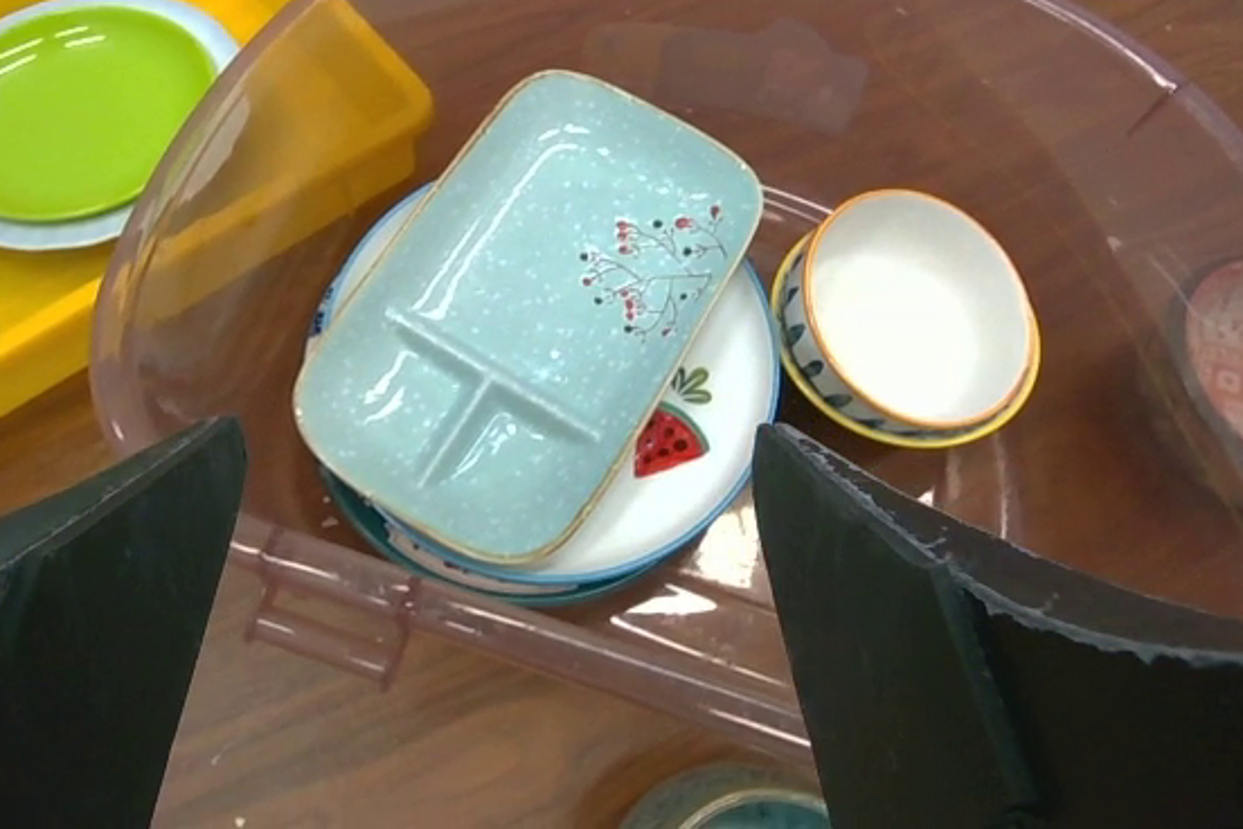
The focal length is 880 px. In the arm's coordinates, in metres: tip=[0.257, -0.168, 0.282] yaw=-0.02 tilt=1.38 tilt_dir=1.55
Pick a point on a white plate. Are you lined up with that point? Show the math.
White plate: at (647, 516)
Spot straight below the gripper: (514, 671)
Offset right in the image ≈ 0.056 m
Offset up in the image ≈ 0.055 m
Image right, in the arm's axes = (cos(yaw), sin(yaw)) = (cos(-0.02), sin(-0.02)) = (1.000, -0.020)
Image up, in the arm's axes = (-sin(yaw), cos(yaw)) = (0.020, 1.000)
Move = offset right * image right + offset up * image up = 0.056 * (1.000, -0.020) + 0.055 * (0.020, 1.000) = (0.057, 0.054) m
Target = tip + move = (0.257, -0.168) + (0.057, 0.054) = (0.314, -0.114) m
Distance to move = sqrt(0.057^2 + 0.054^2) = 0.079 m
Lined up (within 0.02 m)? 0.079 >= 0.02, so no
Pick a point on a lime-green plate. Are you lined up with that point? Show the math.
Lime-green plate: at (57, 111)
Spot straight below the gripper: (514, 671)
Offset right in the image ≈ -0.252 m
Offset up in the image ≈ 0.276 m
Image right, in the arm's axes = (cos(yaw), sin(yaw)) = (cos(-0.02), sin(-0.02)) = (1.000, -0.020)
Image up, in the arm's axes = (-sin(yaw), cos(yaw)) = (0.020, 1.000)
Move = offset right * image right + offset up * image up = -0.252 * (1.000, -0.020) + 0.276 * (0.020, 1.000) = (-0.246, 0.281) m
Target = tip + move = (0.257, -0.168) + (-0.246, 0.281) = (0.011, 0.113) m
Distance to move = sqrt((-0.246)^2 + 0.281^2) = 0.373 m
Lined up (within 0.02 m)? 0.373 >= 0.02, so no
